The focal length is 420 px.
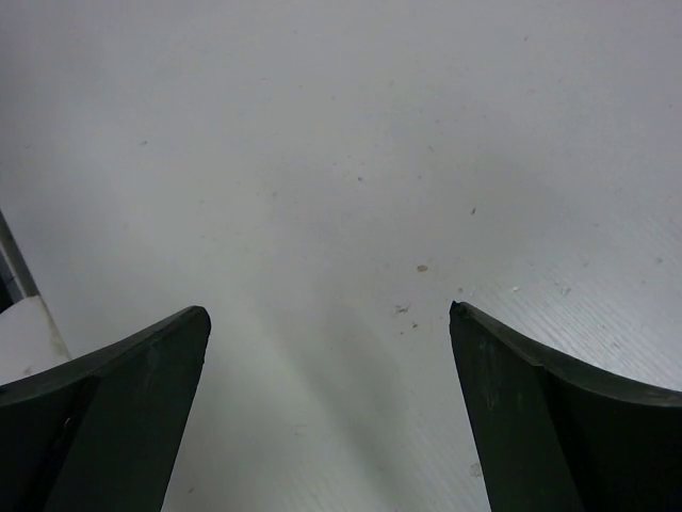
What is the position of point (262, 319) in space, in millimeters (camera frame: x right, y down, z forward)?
(-49, 37, 256)

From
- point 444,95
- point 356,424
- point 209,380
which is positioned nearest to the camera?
point 356,424

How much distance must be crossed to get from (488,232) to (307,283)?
0.367 ft

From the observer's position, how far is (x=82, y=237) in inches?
11.61

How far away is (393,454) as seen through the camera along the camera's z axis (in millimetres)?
222

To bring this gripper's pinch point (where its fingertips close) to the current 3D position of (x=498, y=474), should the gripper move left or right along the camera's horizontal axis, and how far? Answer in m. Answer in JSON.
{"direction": "right", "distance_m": 0.044}

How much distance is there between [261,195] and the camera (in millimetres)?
280

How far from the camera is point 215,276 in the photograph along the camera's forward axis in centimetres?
26.9

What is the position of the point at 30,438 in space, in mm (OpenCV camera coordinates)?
(-50, 29, 66)

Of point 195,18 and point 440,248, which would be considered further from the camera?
point 195,18

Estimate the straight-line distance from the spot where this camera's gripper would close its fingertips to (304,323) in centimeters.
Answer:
10.5

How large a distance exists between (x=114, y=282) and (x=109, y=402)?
0.719ft

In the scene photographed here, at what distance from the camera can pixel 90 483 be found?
82 mm

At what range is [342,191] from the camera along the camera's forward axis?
0.888 ft

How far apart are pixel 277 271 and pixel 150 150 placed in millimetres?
139

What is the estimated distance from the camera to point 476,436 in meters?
0.123

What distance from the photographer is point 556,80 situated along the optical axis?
26.7cm

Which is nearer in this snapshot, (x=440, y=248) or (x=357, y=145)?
(x=440, y=248)

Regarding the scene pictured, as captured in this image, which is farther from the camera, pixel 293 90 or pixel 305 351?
pixel 293 90

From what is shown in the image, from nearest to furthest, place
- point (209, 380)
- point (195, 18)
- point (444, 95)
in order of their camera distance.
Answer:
1. point (209, 380)
2. point (444, 95)
3. point (195, 18)

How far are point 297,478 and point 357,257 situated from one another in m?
0.128

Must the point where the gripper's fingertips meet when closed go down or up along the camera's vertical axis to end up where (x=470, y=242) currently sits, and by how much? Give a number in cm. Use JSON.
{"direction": "up", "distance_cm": 2.9}

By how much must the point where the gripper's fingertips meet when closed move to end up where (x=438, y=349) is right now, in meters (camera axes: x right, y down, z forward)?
(0.058, 0.031, 0.084)

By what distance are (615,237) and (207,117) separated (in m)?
0.277

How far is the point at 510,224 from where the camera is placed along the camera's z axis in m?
0.246

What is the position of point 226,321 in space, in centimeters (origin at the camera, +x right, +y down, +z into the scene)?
(-7.2, 3.8, 25.9)

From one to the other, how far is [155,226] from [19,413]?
0.241m
